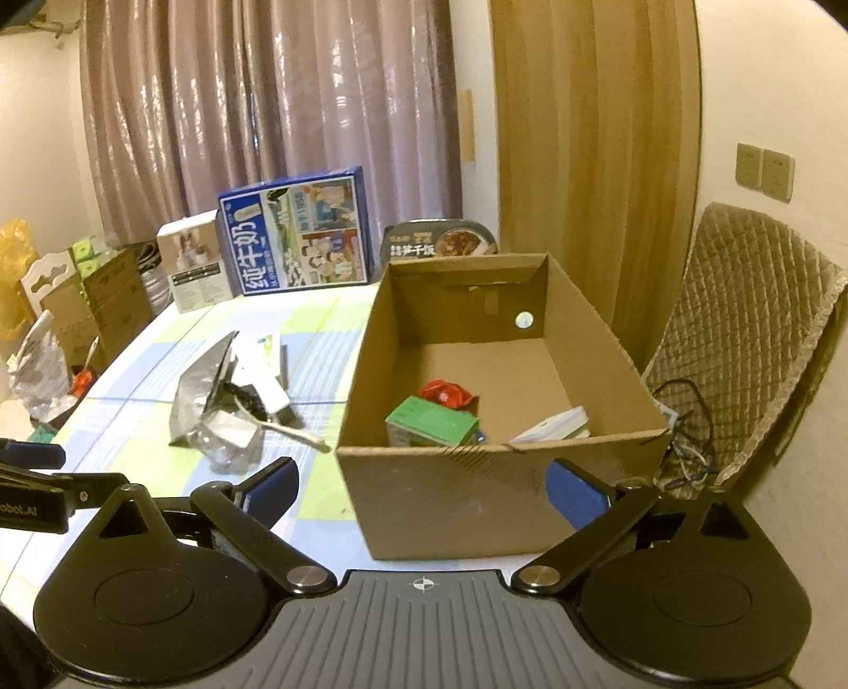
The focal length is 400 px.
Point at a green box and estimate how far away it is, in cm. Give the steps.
Pixel: (419, 422)
Opposite edges: (385, 422), (478, 420)
Size in pixels = √((478 - 385)² + (422 - 420)²) = 93 px
Real size ≈ 6.3 cm
Depth = focal length × real size / size in pixels = 400 × 6.3 / 93 = 27.1 cm
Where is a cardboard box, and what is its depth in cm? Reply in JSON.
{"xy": [445, 319], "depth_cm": 54.1}
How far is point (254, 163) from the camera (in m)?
1.380
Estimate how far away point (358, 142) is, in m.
1.400
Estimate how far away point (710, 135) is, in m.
0.611
